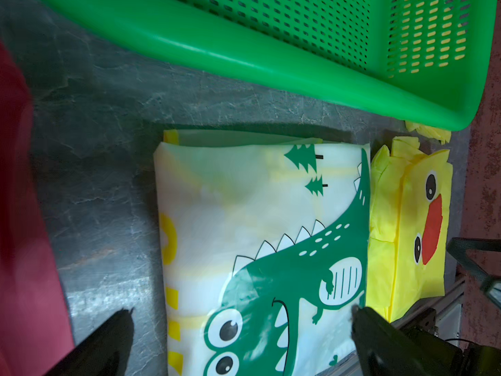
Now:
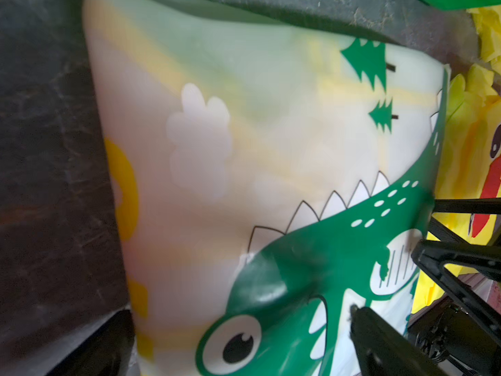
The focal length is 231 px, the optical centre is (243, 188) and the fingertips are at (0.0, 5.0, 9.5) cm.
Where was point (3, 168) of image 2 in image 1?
[101, 227]
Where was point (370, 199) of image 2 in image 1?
[311, 238]
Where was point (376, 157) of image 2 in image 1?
[313, 211]
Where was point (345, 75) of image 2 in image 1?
[288, 167]
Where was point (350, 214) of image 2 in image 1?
[298, 248]
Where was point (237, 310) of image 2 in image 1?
[227, 305]
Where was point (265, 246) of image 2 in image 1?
[242, 267]
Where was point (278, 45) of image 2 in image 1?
[249, 157]
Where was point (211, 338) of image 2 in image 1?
[212, 322]
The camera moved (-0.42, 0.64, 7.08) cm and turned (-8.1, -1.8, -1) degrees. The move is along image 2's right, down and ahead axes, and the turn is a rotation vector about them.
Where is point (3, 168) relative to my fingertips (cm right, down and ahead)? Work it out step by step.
Match in image 1: (101, 227)
Lens distortion: small
With the camera's turn undone = (101, 227) rotated by (8.1, 1.8, 1) degrees = (112, 191)
Disparity in x = 112 − 3 = 109 px
Pixels from centre = 112 − 243 = -131 px
Depth = (focal length × move right − pixels from centre × move ahead) ÷ disparity = (231 × (-0.42) − (-131) × 7.08) ÷ 109 = (-97.02 − (-927.48)) ÷ 109 = 830.46 ÷ 109 = 7.6 cm
Right of the camera = (x − centre x) × depth ÷ focal length = (3 − 243) × 7.6 ÷ 231 = -7.9 cm
Down from the camera = (y − centre y) × depth ÷ focal length = (168 − 188) × 7.6 ÷ 231 = -0.7 cm
Offset = (right, down, depth) − fingertips = (-7.9, -0.7, 7.6) − (0.0, 5.0, 9.5) = (-7.9, -5.7, -1.9) cm
Between the fingers? no
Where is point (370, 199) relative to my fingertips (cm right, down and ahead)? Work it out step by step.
Match in image 1: (311, 238)
Lens distortion: small
With the camera's turn undone = (311, 238) rotated by (8.1, 1.8, 1) degrees = (317, 206)
Disparity in x = 317 − 370 = -53 px
Pixels from centre = 317 − 243 = 74 px
Depth = (focal length × move right − pixels from centre × move ahead) ÷ disparity = (231 × (-0.42) − 74 × 7.08) ÷ (-53) = (-97.02 − 523.92) ÷ (-53) = -620.94 ÷ (-53) = 11.7 cm
Right of the camera = (x − centre x) × depth ÷ focal length = (370 − 243) × 11.7 ÷ 231 = 6.4 cm
Down from the camera = (y − centre y) × depth ÷ focal length = (199 − 188) × 11.7 ÷ 231 = 0.6 cm
Offset = (right, down, depth) − fingertips = (6.4, 0.6, 11.7) − (0.0, 5.0, 9.5) = (6.4, -4.4, 2.2) cm
Between the fingers? no
